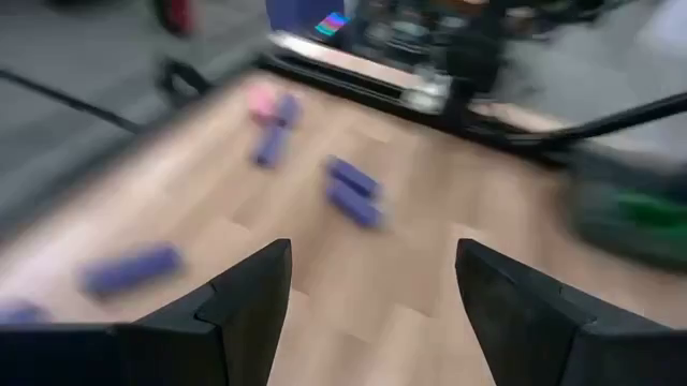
Prompt: Toward which side of the image, left or right, must the purple bar at 113,277 move to be horizontally centred?
1. left 2. right
Response: 2

Prompt: To bring the purple block at 349,202 to the purple bar at 113,277, should the robot move it toward the left or the right side of the image?
1. right 2. left
Response: 2

Prompt: Compared with 4 cm, is the purple bar at 113,277 narrower?
1. No 2. Yes
Response: 2

Prompt: With the purple block at 349,202 as the fixed target, is the purple bar at 113,277 moved down or up in the image?
1. up 2. down
Response: 1

